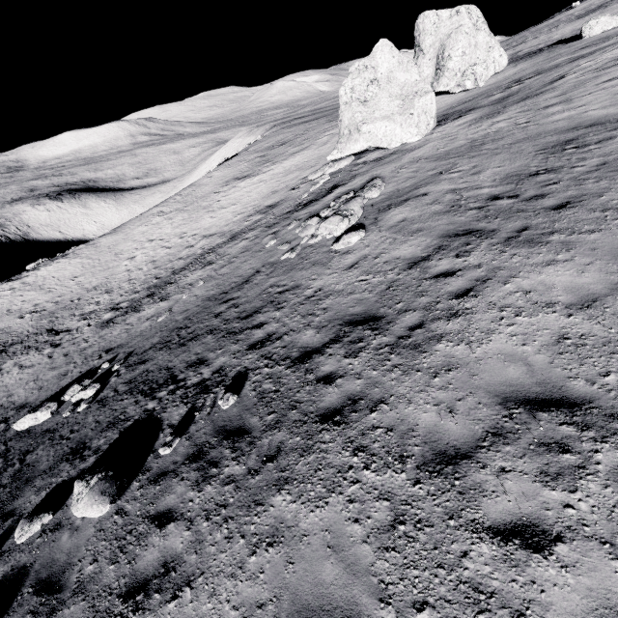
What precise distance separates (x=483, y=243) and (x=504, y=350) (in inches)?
150

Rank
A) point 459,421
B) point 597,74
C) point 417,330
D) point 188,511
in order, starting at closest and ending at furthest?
1. point 459,421
2. point 188,511
3. point 417,330
4. point 597,74

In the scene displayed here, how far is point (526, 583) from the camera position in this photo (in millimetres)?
3307

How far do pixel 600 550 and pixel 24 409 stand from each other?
20.6 m

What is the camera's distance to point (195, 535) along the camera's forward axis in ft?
17.4

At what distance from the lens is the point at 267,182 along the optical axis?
103 ft

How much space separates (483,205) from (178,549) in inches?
469

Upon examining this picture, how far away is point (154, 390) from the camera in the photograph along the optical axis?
34.0 ft

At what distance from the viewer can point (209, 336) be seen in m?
11.8

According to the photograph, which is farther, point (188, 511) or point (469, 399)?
point (188, 511)

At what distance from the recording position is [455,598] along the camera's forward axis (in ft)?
11.3

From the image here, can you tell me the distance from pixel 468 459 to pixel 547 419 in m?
1.28

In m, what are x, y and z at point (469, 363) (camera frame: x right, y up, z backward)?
(2.98, -1.01, -5.73)

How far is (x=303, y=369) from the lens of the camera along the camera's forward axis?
7.66 metres

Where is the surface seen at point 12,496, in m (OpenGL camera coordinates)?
(-8.64, -5.47, -8.99)

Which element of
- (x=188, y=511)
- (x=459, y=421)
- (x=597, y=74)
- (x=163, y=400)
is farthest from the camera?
(x=597, y=74)

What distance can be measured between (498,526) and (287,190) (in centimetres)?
2584

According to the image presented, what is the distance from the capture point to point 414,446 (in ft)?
16.2

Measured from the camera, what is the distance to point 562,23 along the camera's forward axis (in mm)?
40625

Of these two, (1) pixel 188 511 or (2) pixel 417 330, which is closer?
(1) pixel 188 511

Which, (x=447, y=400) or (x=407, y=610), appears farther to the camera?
(x=447, y=400)

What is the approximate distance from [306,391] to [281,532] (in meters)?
2.78

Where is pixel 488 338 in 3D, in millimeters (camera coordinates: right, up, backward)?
(3467, -570, -5980)
